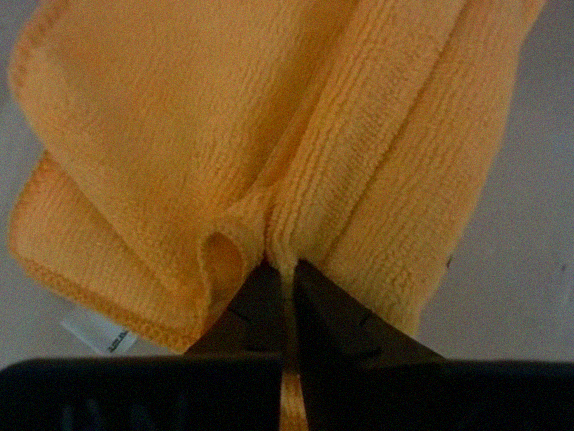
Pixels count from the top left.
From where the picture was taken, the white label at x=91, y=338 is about 10.9 cm away.
